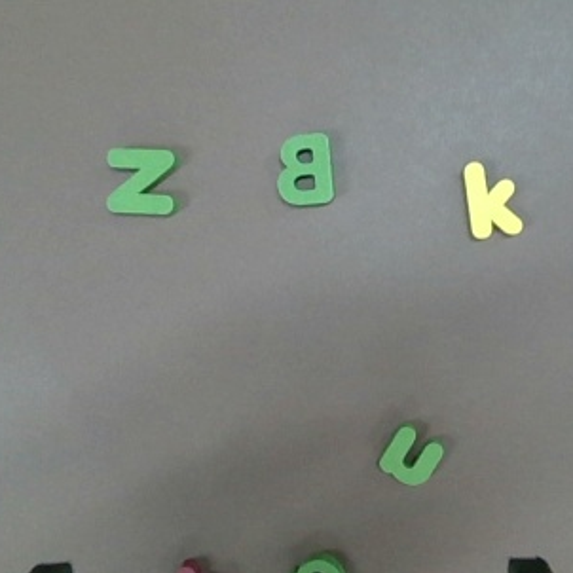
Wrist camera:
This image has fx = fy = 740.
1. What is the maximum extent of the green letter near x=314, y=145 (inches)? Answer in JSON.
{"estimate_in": 1.2}
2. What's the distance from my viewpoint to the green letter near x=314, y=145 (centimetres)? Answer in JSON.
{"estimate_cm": 32.6}
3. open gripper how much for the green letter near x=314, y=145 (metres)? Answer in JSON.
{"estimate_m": 0.021}
